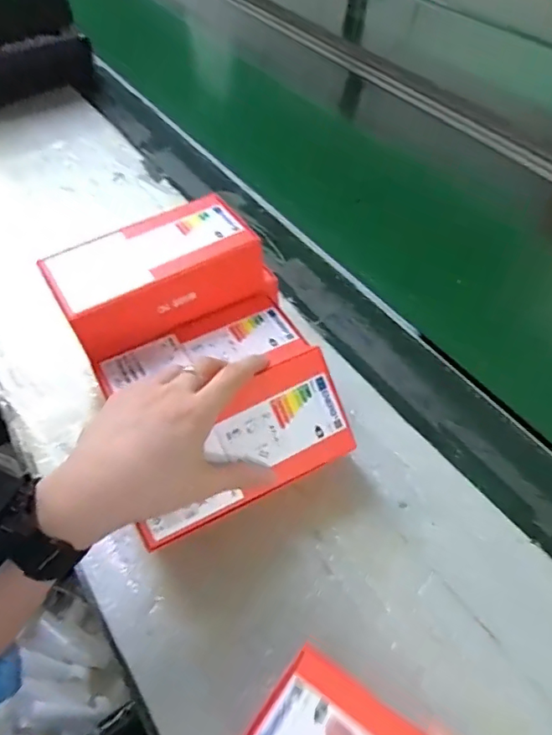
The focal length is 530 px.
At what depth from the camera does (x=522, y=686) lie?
1.111 ft

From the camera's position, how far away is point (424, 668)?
0.352 m

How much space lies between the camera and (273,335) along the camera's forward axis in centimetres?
48.9

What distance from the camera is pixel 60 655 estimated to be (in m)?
0.634

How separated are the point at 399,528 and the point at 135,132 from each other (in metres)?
0.714

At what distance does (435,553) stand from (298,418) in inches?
6.04

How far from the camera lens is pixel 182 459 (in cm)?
35.0

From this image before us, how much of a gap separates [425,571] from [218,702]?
0.581 ft

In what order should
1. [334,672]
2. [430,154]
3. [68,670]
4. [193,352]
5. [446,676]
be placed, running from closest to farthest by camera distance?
[334,672], [446,676], [193,352], [68,670], [430,154]

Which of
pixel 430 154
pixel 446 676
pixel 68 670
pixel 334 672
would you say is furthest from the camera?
pixel 430 154

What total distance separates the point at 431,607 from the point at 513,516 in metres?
0.108

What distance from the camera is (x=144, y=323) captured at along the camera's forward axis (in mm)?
473

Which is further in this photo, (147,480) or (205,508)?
(205,508)

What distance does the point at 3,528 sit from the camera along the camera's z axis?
0.280 metres

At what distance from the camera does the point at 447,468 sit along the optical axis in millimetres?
456

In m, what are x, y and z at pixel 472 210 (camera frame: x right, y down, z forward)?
(0.309, -0.245, 0.832)

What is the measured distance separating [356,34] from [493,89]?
1.849ft

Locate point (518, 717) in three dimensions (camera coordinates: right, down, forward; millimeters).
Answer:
(161, 232, 327)

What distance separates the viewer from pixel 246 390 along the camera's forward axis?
39.3 centimetres

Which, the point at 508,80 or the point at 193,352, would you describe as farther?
the point at 508,80

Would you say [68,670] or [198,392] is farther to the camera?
[68,670]

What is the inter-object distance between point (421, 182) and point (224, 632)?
28.76 inches

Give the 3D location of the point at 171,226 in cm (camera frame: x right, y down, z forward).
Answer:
(-9.6, -12.9, 50.0)
